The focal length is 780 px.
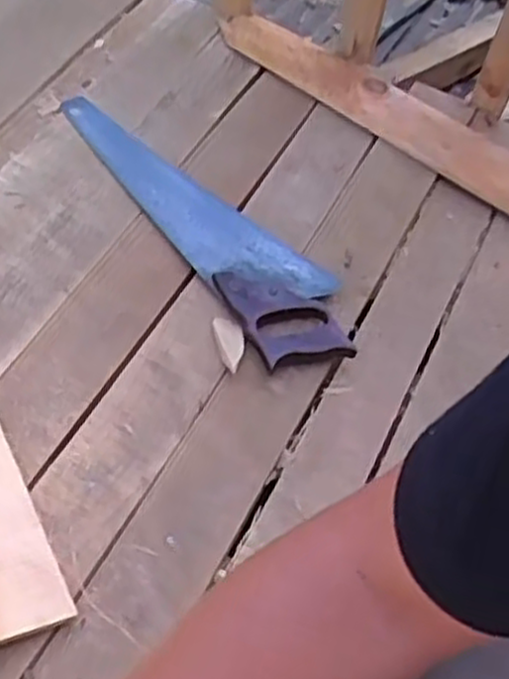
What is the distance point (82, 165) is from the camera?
0.941 metres

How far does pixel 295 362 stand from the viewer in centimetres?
79.5

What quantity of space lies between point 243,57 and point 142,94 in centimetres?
14.7

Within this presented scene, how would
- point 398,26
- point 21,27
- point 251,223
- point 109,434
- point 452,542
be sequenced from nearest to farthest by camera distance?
point 452,542
point 109,434
point 251,223
point 21,27
point 398,26

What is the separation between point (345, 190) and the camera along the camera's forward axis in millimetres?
948

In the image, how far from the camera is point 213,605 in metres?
0.348

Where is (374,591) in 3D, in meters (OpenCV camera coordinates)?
(0.048, 0.101, 0.320)

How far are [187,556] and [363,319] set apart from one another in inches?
12.67

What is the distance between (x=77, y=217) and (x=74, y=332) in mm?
165

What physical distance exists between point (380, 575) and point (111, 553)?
0.406 m

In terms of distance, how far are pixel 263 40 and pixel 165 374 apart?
56.1 cm

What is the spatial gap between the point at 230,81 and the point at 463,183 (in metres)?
0.329

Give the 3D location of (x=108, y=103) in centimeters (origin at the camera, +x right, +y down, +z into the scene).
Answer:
(-19.7, -31.9, 103.6)

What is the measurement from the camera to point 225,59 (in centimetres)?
104.3

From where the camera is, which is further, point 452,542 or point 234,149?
point 234,149

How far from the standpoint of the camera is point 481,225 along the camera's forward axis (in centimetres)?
95.9

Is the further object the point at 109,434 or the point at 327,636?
the point at 109,434

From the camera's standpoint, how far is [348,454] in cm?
76.9

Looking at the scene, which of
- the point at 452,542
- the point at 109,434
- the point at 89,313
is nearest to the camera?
the point at 452,542

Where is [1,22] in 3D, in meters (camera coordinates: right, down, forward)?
(-0.368, -0.461, 1.102)

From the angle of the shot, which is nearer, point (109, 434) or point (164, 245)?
point (109, 434)

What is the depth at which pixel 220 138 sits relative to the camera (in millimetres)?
1000

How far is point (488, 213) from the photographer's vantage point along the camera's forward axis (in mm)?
955
